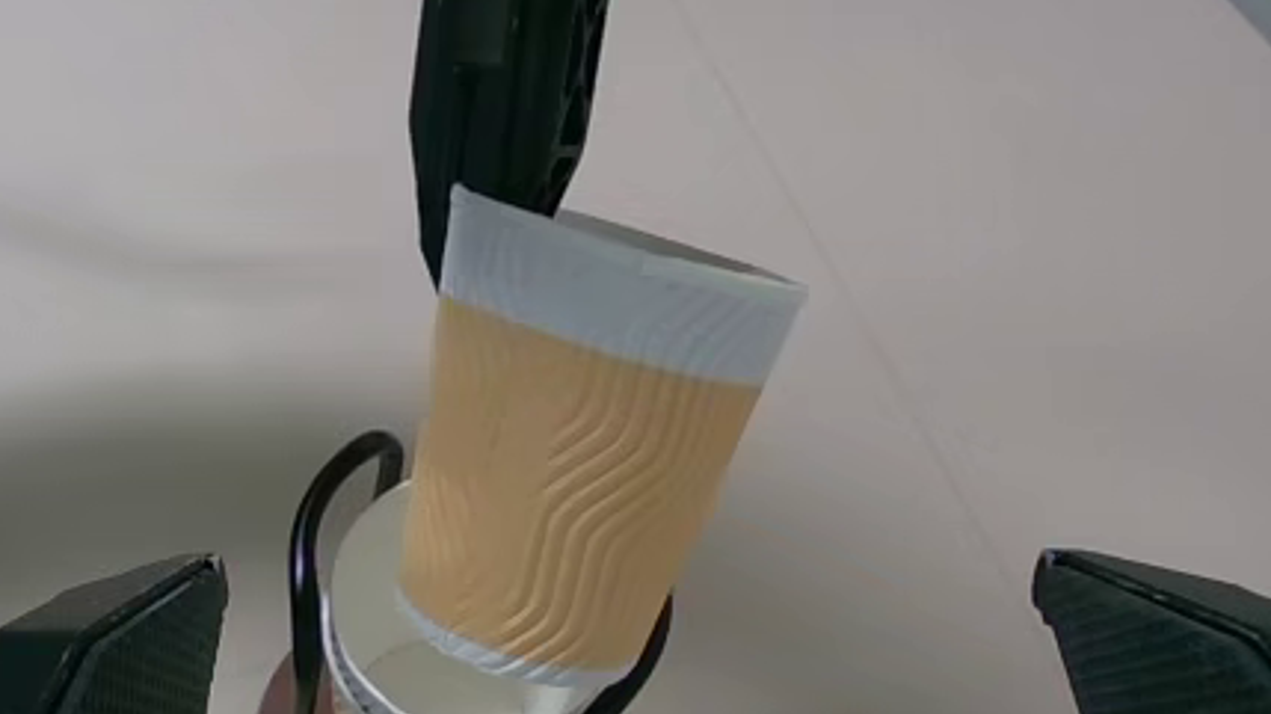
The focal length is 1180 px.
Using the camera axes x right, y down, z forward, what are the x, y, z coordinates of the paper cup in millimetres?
(17, -19, 205)
